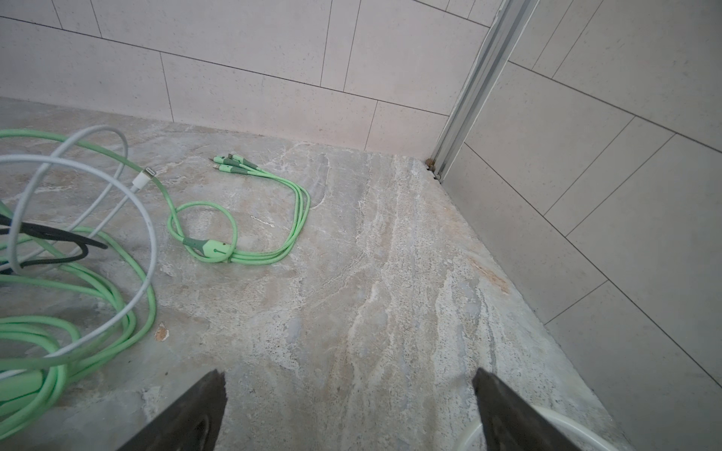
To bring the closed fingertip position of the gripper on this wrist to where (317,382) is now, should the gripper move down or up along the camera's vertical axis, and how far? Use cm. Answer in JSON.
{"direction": "down", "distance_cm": 3.8}

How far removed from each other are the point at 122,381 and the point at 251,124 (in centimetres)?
36.5

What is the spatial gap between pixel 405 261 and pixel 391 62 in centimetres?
30.2

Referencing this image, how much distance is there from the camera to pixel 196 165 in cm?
30.4

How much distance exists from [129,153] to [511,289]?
45.6cm

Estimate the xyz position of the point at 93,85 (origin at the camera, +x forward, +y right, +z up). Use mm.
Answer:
(340, -340, 198)

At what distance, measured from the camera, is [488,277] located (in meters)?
0.291

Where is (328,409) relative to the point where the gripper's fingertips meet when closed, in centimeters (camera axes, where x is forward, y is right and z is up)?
(6.9, -1.1, -5.0)

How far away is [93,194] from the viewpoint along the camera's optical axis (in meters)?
0.237

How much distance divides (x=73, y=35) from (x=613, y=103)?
61.7 centimetres

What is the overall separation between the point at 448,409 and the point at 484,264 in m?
0.177

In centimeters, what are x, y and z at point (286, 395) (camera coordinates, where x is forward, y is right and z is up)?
(16.3, -3.9, -9.2)

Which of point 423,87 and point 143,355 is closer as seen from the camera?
point 143,355

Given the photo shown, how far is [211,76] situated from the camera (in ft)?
1.177

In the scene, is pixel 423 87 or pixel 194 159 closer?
pixel 194 159

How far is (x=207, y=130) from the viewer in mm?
363

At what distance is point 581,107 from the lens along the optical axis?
29.4cm

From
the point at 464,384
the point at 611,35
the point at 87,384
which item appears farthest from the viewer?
the point at 611,35

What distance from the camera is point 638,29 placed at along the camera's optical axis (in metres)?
0.252

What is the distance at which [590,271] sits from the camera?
28.0 centimetres

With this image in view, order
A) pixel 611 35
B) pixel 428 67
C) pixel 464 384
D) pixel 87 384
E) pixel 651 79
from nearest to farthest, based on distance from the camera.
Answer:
pixel 87 384 < pixel 464 384 < pixel 651 79 < pixel 611 35 < pixel 428 67

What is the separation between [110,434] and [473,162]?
0.519 meters

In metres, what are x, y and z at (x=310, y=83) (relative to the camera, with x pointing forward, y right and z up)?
(0.390, -0.057, 0.228)

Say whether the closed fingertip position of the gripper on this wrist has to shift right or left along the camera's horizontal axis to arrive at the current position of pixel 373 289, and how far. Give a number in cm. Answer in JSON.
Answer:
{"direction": "right", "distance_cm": 2.5}

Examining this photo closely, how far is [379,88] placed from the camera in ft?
1.345

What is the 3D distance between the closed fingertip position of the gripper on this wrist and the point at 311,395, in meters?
0.087
